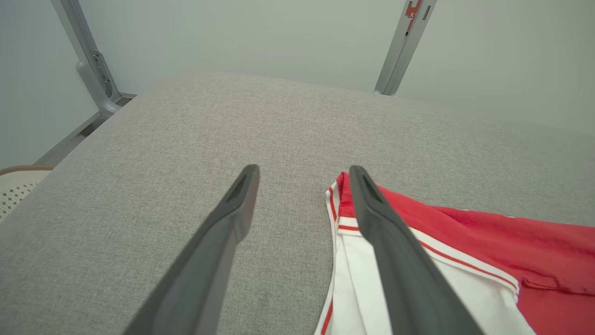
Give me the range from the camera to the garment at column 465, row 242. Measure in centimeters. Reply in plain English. The depth of the garment at column 465, row 242 is 21.5cm.
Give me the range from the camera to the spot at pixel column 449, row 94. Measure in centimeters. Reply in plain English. The depth of the spot at pixel column 449, row 94 is 73.4cm.
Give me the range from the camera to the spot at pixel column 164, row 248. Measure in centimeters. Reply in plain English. The depth of the spot at pixel column 164, row 248 is 20.2cm.
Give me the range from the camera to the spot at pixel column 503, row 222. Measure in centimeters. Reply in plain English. The depth of the spot at pixel column 503, row 222 is 23.4cm.
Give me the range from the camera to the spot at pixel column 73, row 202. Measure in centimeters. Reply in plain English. The depth of the spot at pixel column 73, row 202 is 22.4cm.
